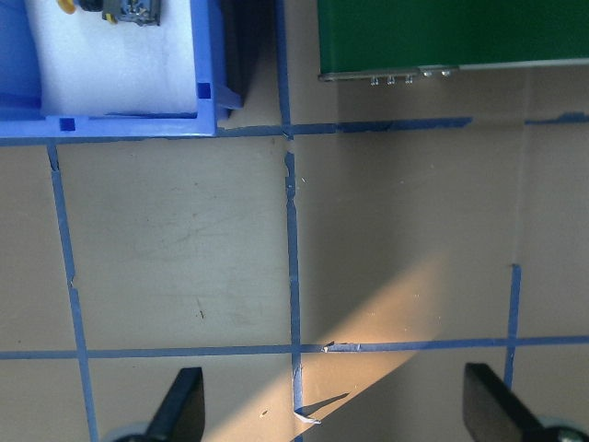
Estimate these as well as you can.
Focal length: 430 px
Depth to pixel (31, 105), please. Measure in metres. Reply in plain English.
In this image, the depth of pixel (31, 105) is roughly 0.388 m.
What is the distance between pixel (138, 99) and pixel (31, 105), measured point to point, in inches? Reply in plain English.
The straight-line distance between pixel (138, 99) and pixel (31, 105) is 3.7 in.
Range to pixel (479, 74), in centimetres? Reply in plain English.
From the lens, pixel (479, 74) is about 41.6 cm away.
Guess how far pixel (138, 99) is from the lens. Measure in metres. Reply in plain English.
Pixel (138, 99) is at a depth of 0.397 m.
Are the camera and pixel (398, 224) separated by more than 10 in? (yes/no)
yes
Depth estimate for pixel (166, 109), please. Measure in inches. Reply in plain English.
Looking through the camera, pixel (166, 109) is about 15.7 in away.
